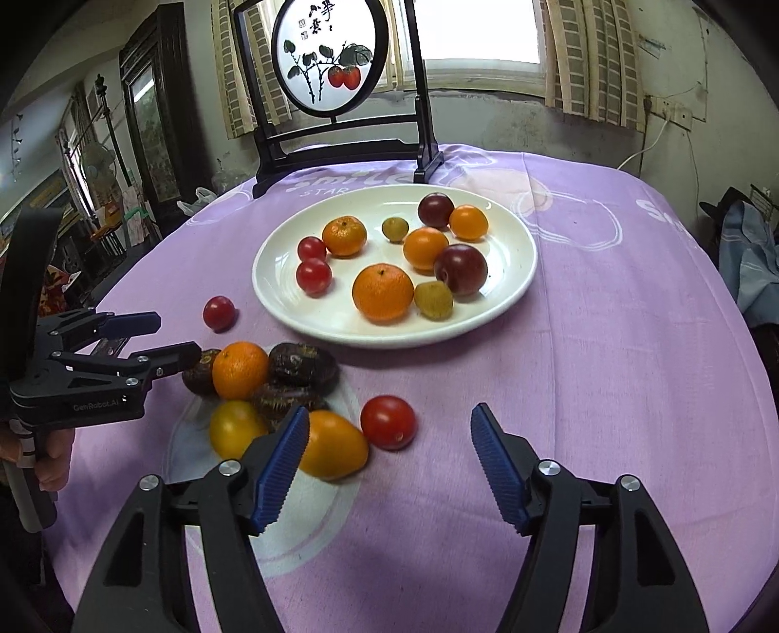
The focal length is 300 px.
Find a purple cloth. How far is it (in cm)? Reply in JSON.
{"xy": [609, 341], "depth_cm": 18.2}
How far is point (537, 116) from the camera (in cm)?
73.5
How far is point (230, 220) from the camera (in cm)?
43.5
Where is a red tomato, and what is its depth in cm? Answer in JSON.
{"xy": [388, 421], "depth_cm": 14.8}
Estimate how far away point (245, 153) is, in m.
1.201
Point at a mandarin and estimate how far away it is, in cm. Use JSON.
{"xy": [240, 369], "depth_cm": 17.3}
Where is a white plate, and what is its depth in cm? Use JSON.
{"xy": [273, 273], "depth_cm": 25.7}
